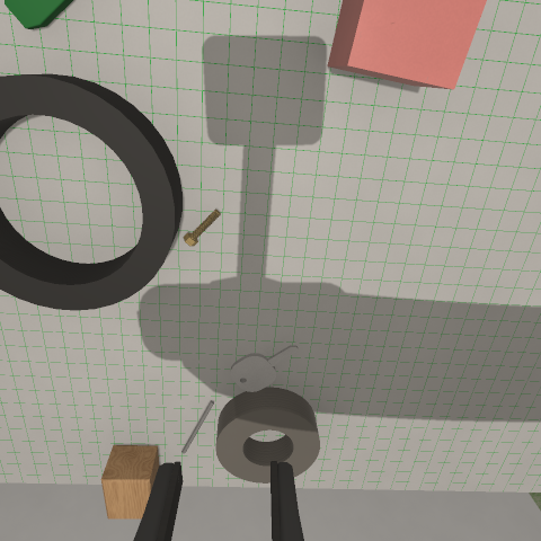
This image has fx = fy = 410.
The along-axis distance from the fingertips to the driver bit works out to 11.7 cm.
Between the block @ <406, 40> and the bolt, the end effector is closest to the bolt.
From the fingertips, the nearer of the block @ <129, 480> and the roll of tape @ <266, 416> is the roll of tape.
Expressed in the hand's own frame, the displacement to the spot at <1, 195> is 11.5 cm to the left, 5.3 cm up and 11.2 cm forward.
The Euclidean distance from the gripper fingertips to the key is 12.9 cm.
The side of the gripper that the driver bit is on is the left.
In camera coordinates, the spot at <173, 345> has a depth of 23.9 cm.
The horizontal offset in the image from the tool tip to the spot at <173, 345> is 4.2 cm to the left.
